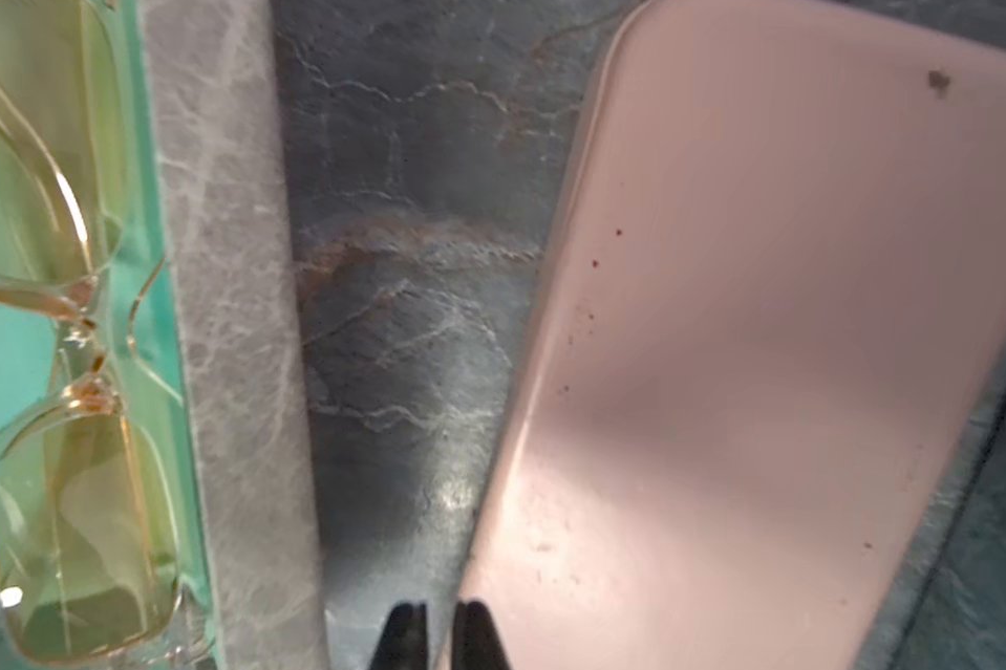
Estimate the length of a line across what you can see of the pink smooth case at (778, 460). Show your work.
Physical size ≈ 6.7 cm
Opposite edges: (524, 356), (919, 519)
Size in the image = √((919 − 524)² + (519 − 356)²) = 427 px
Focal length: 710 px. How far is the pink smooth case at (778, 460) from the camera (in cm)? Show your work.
Distance from the camera = focal length × physical size / size in the image = 710 × 6.7 / 427 = 11.1 cm
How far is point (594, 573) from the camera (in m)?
0.125
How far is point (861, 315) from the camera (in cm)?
10.8
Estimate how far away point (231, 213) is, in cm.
9.5
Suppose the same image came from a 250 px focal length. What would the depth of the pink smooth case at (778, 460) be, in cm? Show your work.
Distance from the camera = focal length × physical size / size in the image = 250 × 6.7 / 427 = 3.9 cm
